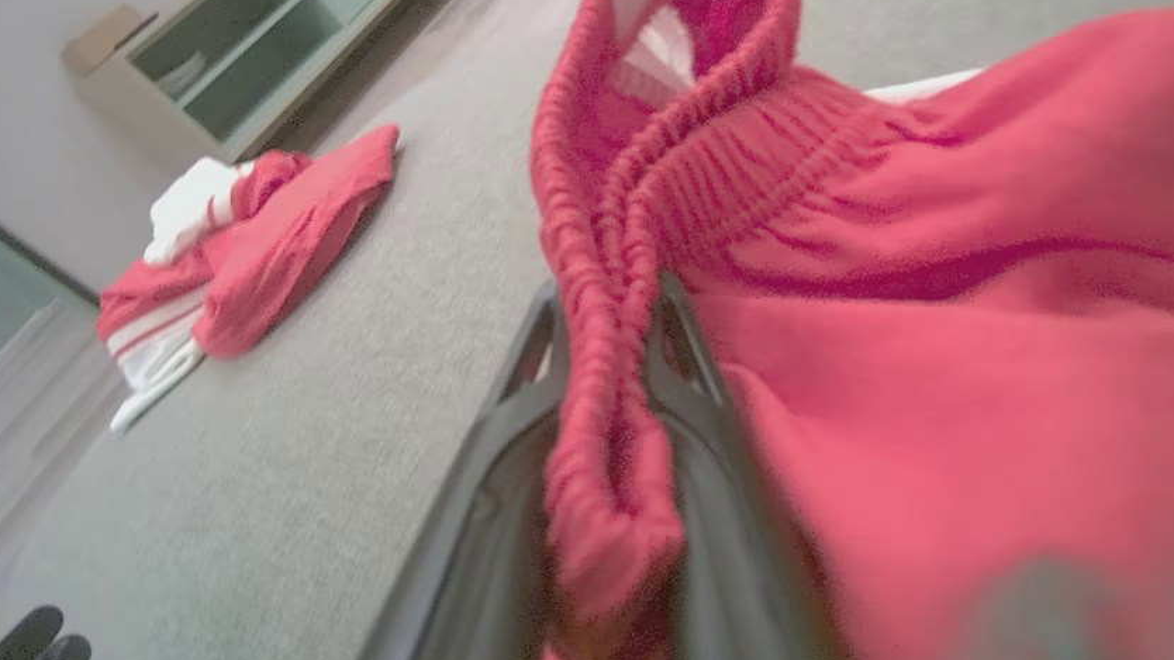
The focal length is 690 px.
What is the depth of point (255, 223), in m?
0.382
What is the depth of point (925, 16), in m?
0.229
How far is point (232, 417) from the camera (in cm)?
32.9
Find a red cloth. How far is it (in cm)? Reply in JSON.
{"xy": [251, 269], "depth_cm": 34.8}
